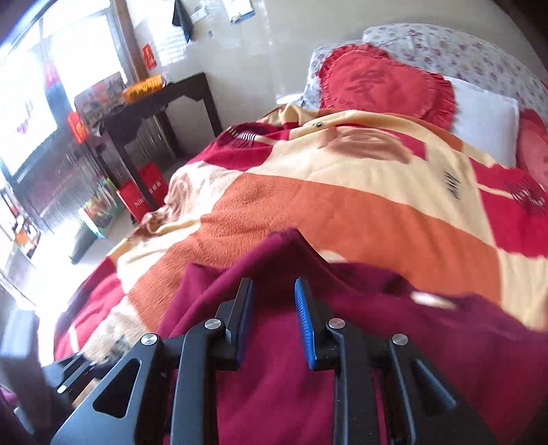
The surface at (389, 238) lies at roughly 16.0cm from the camera.
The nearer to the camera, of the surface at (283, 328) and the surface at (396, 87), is the surface at (283, 328).
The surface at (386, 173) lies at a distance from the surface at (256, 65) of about 124.4cm.
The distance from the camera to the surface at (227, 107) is 136.0cm.
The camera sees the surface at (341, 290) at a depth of 14.0cm.
